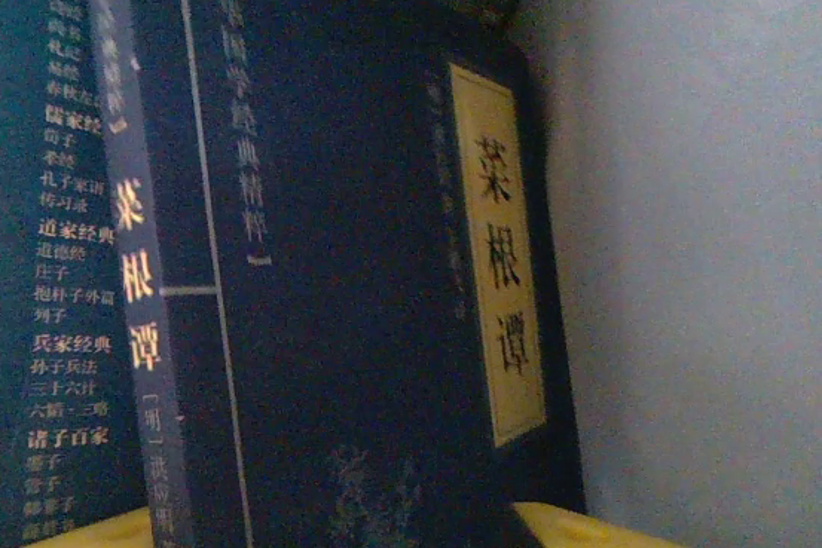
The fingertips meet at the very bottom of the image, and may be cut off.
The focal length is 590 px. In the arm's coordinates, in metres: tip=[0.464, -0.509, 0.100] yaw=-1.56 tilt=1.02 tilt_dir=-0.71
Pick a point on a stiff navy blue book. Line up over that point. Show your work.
Stiff navy blue book: pixel (347, 328)
Going straight down, the gripper lands at: (352, 530)
Gap right in the image ≈ -0.016 m
Gap up in the image ≈ 0.028 m
Image right, in the arm's axes = (cos(yaw), sin(yaw)) = (cos(-1.56), sin(-1.56)) = (0.011, -1.000)
Image up, in the arm's axes = (-sin(yaw), cos(yaw)) = (1.000, 0.011)
Move = gap right * image right + gap up * image up = -0.016 * (0.011, -1.000) + 0.028 * (1.000, 0.011) = (0.028, 0.016) m
New position = tip + move = (0.464, -0.509) + (0.028, 0.016) = (0.492, -0.493) m
Length of the move = sqrt(0.028^2 + 0.016^2) = 0.032 m
Lined up before the move (within 0.02 m)? 0.032 >= 0.02, so no
